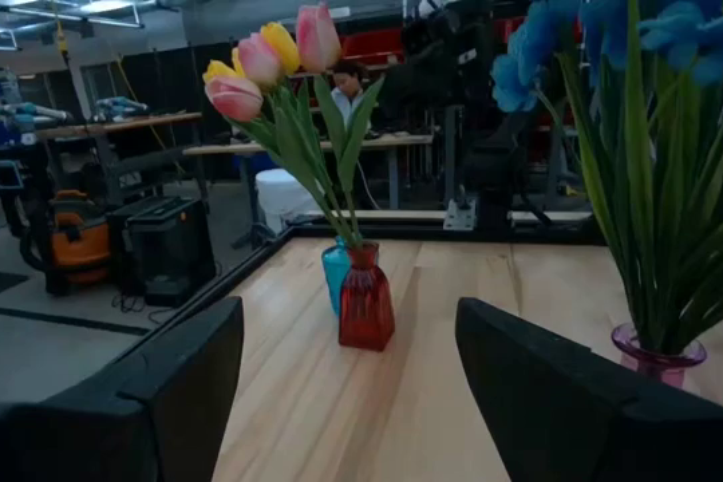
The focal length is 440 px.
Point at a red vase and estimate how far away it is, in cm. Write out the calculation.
Pixel: (366, 326)
Endpoints: (366, 348), (370, 242)
Span in pixels = sqrt((370 - 366)**2 + (348 - 242)**2) = 106 px
Real span ~ 11.6 cm
Depth = focal length * real span / span in pixels = 440 * 11.6 / 106 = 48.2 cm
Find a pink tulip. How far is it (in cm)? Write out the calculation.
Pixel: (319, 44)
Endpoints: (297, 42), (336, 34)
Span in pixels = sqrt((336 - 297)**2 + (42 - 34)**2) = 40 px
Real span ~ 3.3 cm
Depth = focal length * real span / span in pixels = 440 * 3.3 / 40 = 36.3 cm
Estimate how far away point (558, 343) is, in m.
0.08
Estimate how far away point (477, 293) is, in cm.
56.2
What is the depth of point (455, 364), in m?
0.43
